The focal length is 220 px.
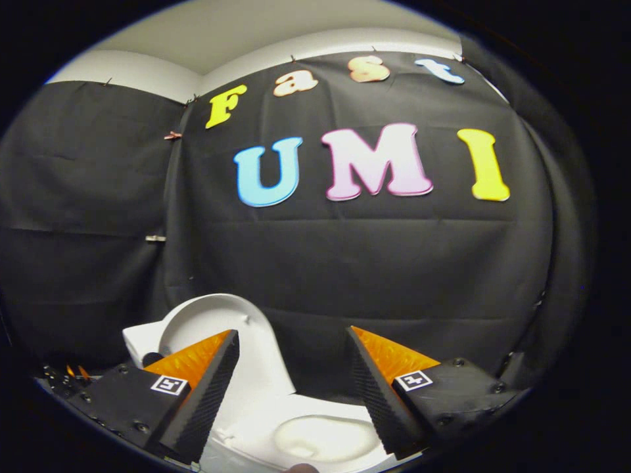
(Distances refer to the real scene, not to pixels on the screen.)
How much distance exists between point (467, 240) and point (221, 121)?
140.5 cm

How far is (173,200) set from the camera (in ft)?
3.439

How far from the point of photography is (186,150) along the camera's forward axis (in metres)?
1.130

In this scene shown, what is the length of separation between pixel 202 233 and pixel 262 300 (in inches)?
20.18

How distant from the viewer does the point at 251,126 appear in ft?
3.143

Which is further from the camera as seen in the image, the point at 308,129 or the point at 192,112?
the point at 192,112

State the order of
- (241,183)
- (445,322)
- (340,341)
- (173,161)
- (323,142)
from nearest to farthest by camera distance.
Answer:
(445,322) → (340,341) → (323,142) → (241,183) → (173,161)

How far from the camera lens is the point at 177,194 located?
3.490 ft

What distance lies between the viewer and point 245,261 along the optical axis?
34.57 inches

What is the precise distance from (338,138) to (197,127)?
1020 mm

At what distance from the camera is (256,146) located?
36.73 inches

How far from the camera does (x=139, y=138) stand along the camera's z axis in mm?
833

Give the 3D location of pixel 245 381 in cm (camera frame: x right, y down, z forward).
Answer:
(-16.5, 42.2, 40.6)

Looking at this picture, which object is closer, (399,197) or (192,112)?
(399,197)

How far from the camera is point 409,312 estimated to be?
0.631m

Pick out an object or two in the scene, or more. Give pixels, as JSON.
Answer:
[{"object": "bowl", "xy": [318, 437]}]

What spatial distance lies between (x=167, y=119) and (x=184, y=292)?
1.345 m

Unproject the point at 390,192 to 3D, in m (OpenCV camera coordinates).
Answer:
(0.261, -0.175, 0.699)
